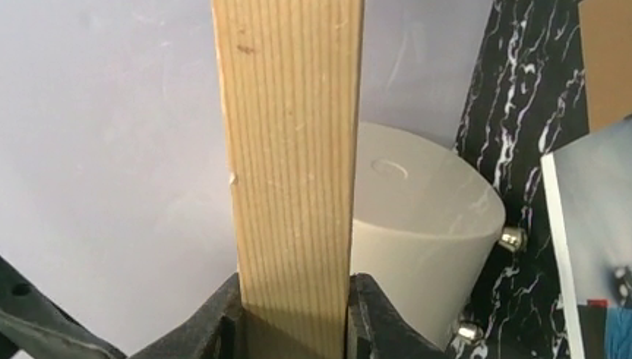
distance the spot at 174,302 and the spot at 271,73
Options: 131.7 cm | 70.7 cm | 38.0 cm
70.7 cm
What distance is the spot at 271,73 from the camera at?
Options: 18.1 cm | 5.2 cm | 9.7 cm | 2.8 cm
9.7 cm
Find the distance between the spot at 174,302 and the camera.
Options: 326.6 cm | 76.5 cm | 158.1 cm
76.5 cm
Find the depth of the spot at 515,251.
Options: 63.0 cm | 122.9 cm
63.0 cm
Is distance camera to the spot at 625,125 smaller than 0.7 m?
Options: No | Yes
Yes
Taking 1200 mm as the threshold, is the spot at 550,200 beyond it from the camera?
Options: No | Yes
No
